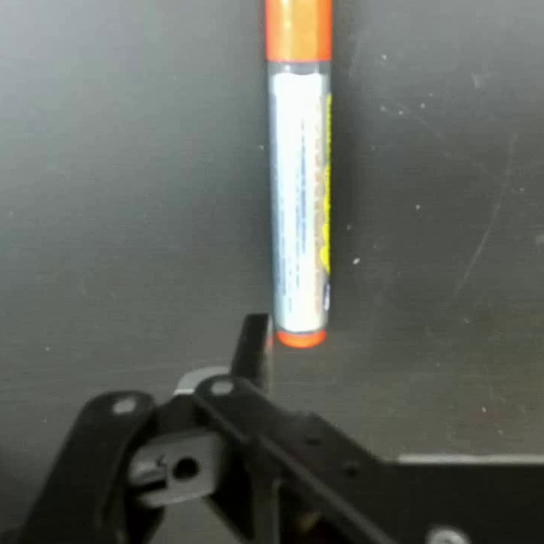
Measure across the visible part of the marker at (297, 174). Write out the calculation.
Real span ≈ 1.8 cm
Endpoints: (270, 174), (329, 174)
Span in the image = 329 − 270 = 59 px
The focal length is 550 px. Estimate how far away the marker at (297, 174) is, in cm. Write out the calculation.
Depth = focal length × real span ÷ span in the image = 550 × 1.8 ÷ 59 = 16.8 cm
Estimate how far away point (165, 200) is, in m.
0.185
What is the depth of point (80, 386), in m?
0.219
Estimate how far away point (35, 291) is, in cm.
19.9
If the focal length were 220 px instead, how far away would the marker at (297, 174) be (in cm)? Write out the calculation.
Depth = focal length × real span ÷ span in the image = 220 × 1.8 ÷ 59 = 6.7 cm
